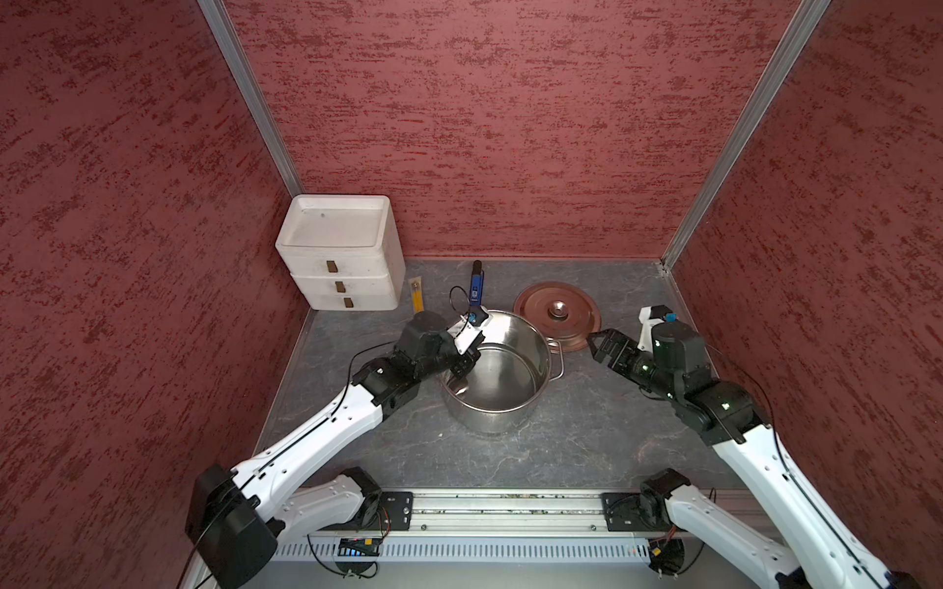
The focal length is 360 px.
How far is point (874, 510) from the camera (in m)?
0.616
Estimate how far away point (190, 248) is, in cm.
68.1
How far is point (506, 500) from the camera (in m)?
0.777
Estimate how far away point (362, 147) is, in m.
0.955
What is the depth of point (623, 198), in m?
1.084
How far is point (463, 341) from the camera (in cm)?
65.2
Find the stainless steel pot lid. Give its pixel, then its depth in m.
(567, 312), 1.069 m
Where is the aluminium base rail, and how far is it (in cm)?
(437, 513), 76.7 cm
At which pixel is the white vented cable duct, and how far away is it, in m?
(308, 548), 0.710 m
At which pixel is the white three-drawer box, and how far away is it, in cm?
(341, 252), 91.4 cm
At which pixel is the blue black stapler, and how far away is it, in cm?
(478, 274), 113.6 cm
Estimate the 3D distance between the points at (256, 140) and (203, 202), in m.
0.268
